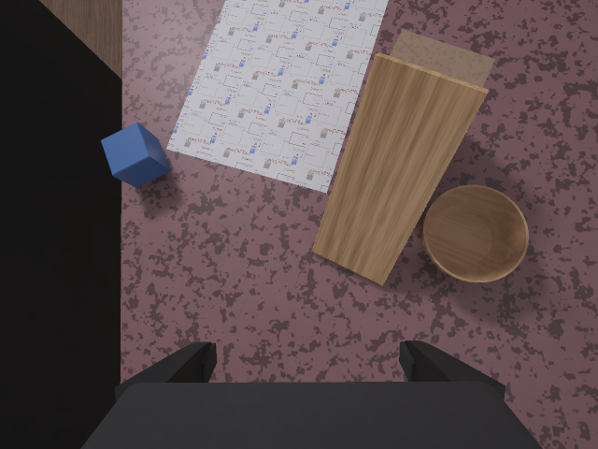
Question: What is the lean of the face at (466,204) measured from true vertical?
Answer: About 44 deg

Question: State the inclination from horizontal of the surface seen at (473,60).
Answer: About 0 deg

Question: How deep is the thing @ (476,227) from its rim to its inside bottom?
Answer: About 1.3 in

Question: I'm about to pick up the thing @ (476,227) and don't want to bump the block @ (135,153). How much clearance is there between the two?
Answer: About 11.7 in

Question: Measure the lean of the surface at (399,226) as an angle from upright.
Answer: About 44 deg

